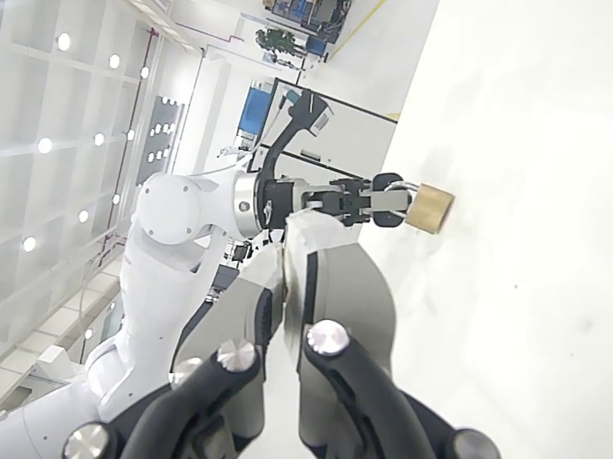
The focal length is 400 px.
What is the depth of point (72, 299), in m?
6.356
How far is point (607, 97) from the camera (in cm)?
23.9
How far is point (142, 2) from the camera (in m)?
5.530
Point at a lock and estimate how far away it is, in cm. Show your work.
Pixel: (433, 208)
Endpoints: (419, 229), (438, 189)
Size in pixels = sqrt((438 - 419)^2 + (229 - 189)^2) = 44 px
Physical size ≈ 4.4 cm
Depth = focal length * physical size / size in pixels = 400 * 4.4 / 44 = 40.0 cm
